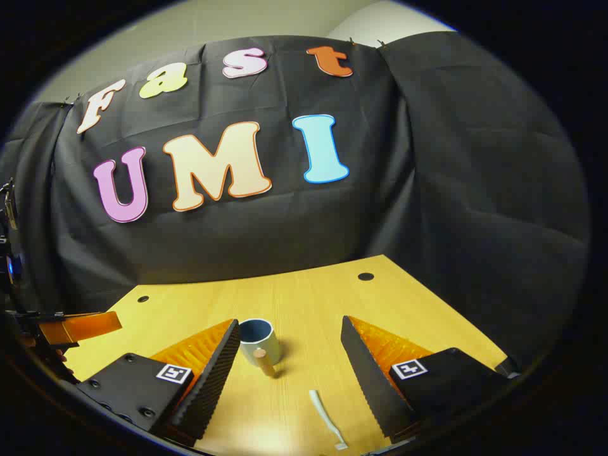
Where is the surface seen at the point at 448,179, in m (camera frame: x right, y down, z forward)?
(0.559, -0.214, 0.623)

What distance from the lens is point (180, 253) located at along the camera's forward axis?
684 millimetres

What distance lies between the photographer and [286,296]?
583mm

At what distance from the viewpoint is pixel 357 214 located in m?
0.768

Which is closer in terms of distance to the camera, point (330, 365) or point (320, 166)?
point (330, 365)

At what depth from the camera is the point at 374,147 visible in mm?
707

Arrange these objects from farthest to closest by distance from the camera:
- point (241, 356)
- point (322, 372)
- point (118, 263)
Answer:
point (118, 263) > point (241, 356) > point (322, 372)

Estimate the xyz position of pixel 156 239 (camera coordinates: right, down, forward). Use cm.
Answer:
(-58.0, 4.8, 65.0)

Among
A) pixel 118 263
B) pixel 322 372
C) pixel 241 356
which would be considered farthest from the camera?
pixel 118 263

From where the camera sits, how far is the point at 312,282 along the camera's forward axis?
641mm

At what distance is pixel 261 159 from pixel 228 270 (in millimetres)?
485

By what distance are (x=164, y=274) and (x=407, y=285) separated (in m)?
0.905

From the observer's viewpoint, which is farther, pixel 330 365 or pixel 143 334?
pixel 143 334

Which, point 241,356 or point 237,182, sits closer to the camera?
point 241,356

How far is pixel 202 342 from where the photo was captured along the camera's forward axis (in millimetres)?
95

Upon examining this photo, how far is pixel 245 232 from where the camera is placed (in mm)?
710

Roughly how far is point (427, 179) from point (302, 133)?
1.782 feet

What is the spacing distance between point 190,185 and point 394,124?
0.858m

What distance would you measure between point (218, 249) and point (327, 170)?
51.8 cm

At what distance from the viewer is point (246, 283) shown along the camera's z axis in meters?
0.696

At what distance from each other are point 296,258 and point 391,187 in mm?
494

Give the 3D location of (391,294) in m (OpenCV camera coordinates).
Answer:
(0.242, 0.202, 0.497)

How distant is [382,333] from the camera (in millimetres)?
110
